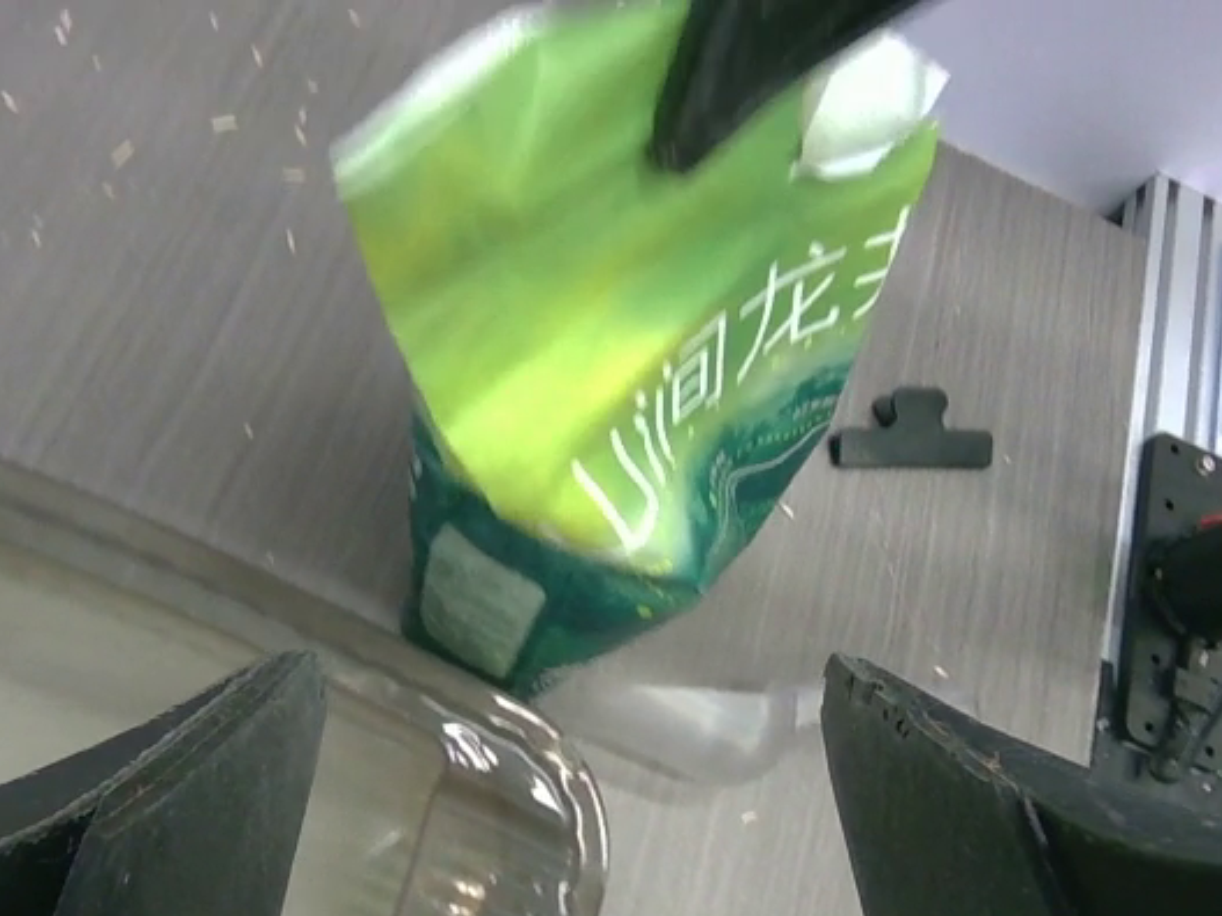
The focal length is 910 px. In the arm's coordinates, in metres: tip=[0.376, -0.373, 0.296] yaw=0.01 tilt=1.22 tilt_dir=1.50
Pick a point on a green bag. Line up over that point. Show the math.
Green bag: pixel (627, 335)
Spot straight below the gripper: (463, 784)
Gap right in the picture: about 0.025 m
Gap up in the picture: about 0.100 m
Picture right, in the arm's axes = (cos(yaw), sin(yaw)) = (cos(0.01), sin(0.01)) = (1.000, 0.010)
Picture up, in the arm's axes = (-sin(yaw), cos(yaw)) = (-0.010, 1.000)
Move = gap right * picture right + gap up * picture up = 0.025 * (1.000, 0.010) + 0.100 * (-0.010, 1.000) = (0.024, 0.100) m
Goal = tip + move = (0.376, -0.373) + (0.024, 0.100) = (0.400, -0.273) m
Length of the move = sqrt(0.024^2 + 0.100^2) = 0.103 m
Lined up to begin with (within 0.02 m)? 0.103 >= 0.02, so no
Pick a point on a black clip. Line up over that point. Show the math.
Black clip: pixel (910, 439)
Spot straight below the gripper: (463, 784)
Gap right in the picture: about 0.248 m
Gap up in the picture: about 0.199 m
Picture right, in the arm's axes = (cos(yaw), sin(yaw)) = (cos(0.01), sin(0.01)) = (1.000, 0.010)
Picture up, in the arm's axes = (-sin(yaw), cos(yaw)) = (-0.010, 1.000)
Move = gap right * picture right + gap up * picture up = 0.248 * (1.000, 0.010) + 0.199 * (-0.010, 1.000) = (0.246, 0.201) m
Goal = tip + move = (0.376, -0.373) + (0.246, 0.201) = (0.622, -0.172) m
Length of the move = sqrt(0.246^2 + 0.201^2) = 0.318 m
Lined up to begin with (within 0.02 m)? 0.318 >= 0.02, so no
